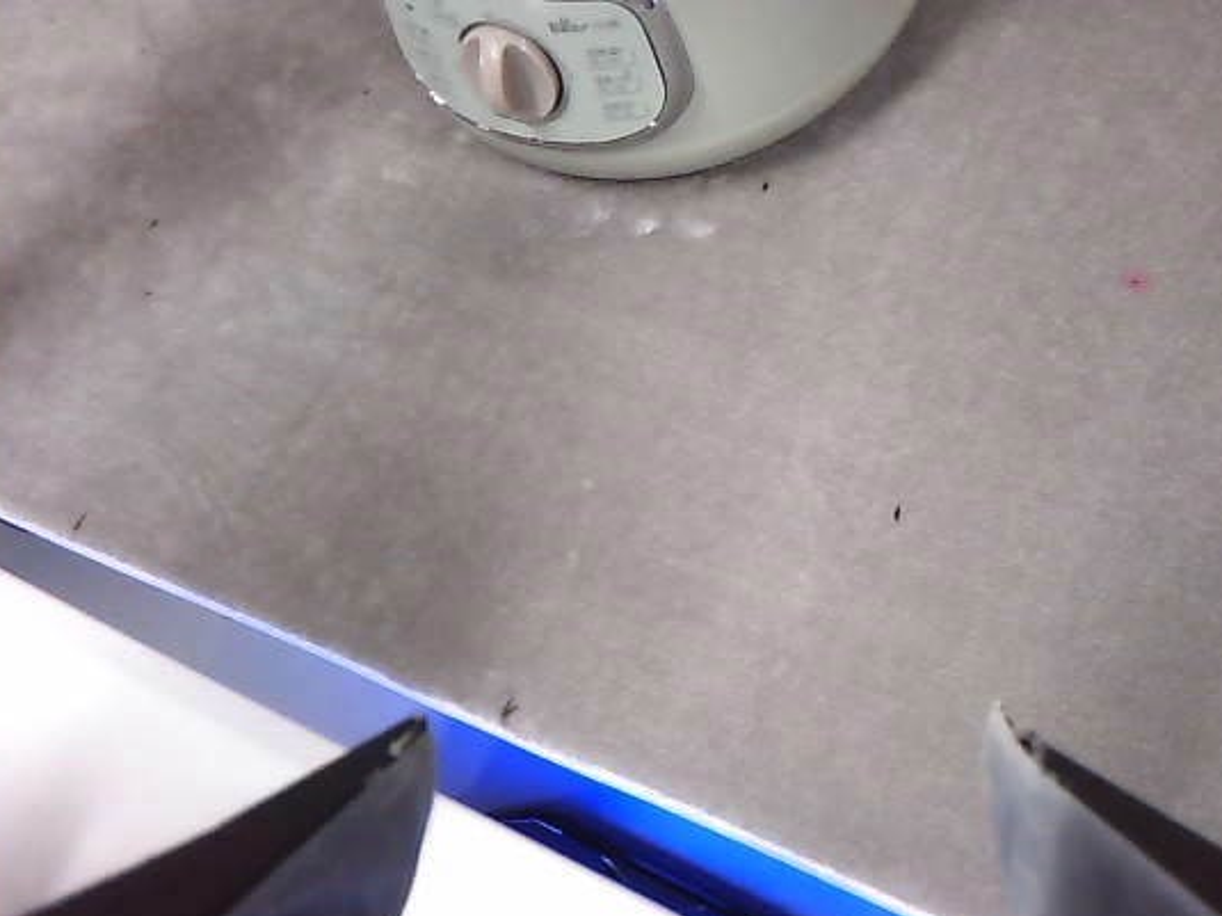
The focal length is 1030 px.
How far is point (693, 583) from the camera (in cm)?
38.5
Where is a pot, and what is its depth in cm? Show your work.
Location: (754, 69)
Edges: (423, 90), (850, 90)
Size in the image = 850 - 423 = 427 px
True size ≈ 17.4 cm
Distance from the camera = focal length × true size / size in the image = 1030 × 17.4 / 427 = 42.0 cm
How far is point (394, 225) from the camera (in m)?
0.470
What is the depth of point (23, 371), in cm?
47.2
